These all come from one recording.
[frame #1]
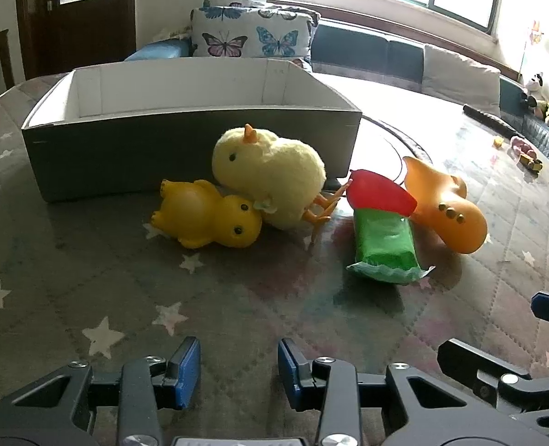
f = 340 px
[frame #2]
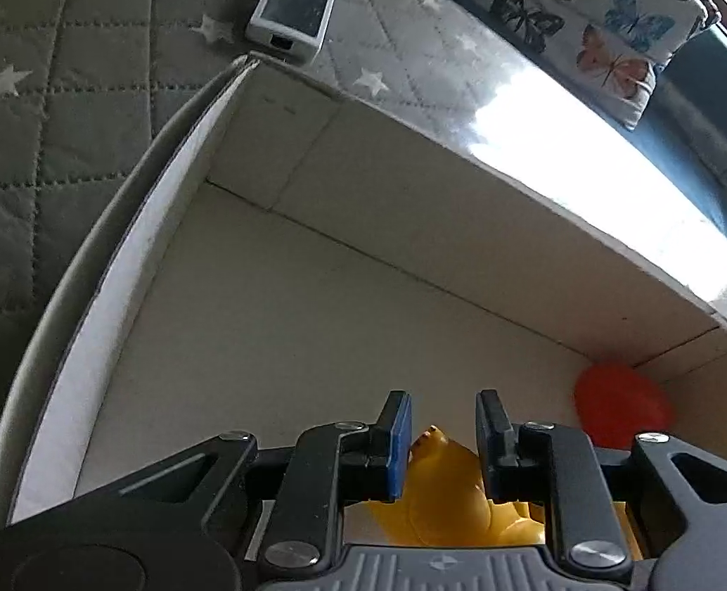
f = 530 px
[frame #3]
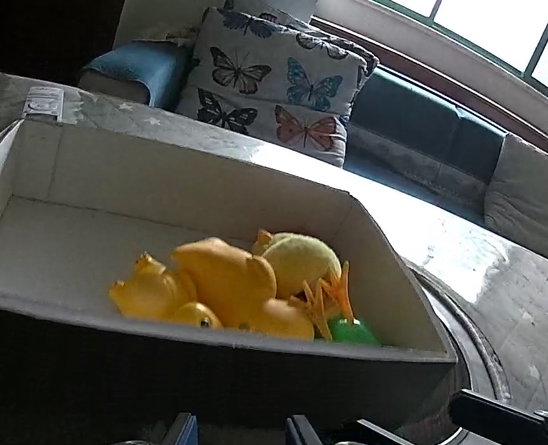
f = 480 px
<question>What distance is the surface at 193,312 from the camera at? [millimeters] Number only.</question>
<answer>246</answer>
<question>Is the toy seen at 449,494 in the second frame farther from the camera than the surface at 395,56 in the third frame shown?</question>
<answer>nope</answer>
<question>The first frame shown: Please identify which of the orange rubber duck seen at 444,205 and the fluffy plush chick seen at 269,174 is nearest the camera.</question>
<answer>fluffy plush chick</answer>
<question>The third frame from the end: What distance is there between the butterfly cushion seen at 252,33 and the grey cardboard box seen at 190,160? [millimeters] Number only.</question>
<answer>1551</answer>
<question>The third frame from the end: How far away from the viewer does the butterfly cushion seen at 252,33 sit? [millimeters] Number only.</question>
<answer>1521</answer>
